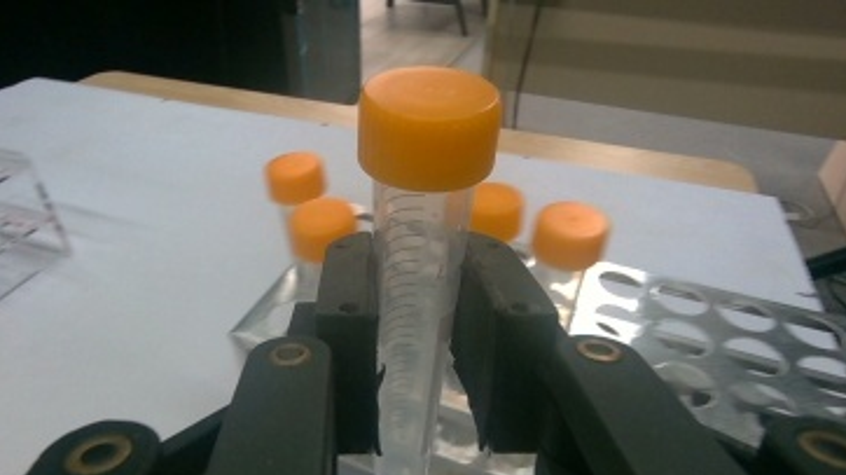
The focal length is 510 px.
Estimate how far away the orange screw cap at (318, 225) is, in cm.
15.8
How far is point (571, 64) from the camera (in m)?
1.450
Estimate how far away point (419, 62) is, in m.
2.861
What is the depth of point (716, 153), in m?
1.950
